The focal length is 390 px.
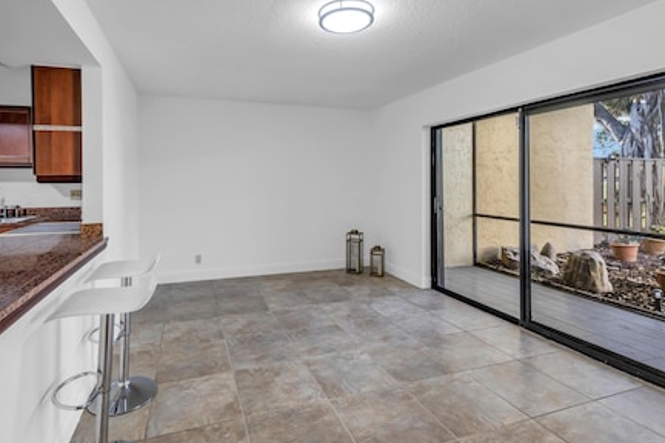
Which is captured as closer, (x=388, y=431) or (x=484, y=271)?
(x=388, y=431)

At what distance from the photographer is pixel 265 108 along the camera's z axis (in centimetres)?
518

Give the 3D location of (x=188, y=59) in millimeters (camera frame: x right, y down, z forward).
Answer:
(-1300, -1463, 3248)

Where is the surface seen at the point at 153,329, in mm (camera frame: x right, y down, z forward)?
(-1624, 955, 3483)

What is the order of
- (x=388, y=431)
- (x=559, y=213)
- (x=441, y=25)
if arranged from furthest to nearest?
1. (x=559, y=213)
2. (x=441, y=25)
3. (x=388, y=431)

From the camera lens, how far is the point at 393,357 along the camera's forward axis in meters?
3.14

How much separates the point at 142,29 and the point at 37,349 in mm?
2160

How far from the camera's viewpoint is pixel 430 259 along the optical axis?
4.95m

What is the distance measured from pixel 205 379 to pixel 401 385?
1.31 meters

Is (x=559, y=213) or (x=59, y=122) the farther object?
(x=559, y=213)

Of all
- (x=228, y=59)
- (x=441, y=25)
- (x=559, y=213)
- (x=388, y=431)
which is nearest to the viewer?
(x=388, y=431)

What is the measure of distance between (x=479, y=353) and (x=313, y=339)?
4.28ft

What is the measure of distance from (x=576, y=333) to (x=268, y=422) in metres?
2.70

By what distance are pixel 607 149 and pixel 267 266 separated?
396cm

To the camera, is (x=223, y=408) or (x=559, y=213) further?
(x=559, y=213)

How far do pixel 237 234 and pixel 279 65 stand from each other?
2.50 m

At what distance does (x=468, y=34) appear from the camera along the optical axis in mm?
2877

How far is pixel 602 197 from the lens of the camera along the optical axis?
344cm

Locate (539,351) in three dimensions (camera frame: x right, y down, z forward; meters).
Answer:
(1.59, 0.98, 3.33)

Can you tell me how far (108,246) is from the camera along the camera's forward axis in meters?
2.94

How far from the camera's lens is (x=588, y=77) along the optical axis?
2.85 metres

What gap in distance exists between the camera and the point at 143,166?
4.63 m

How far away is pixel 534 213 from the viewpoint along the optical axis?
12.5 feet
